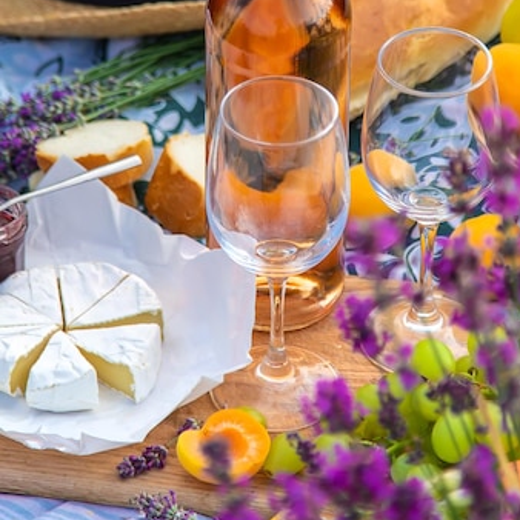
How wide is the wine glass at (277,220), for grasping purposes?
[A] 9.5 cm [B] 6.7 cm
B
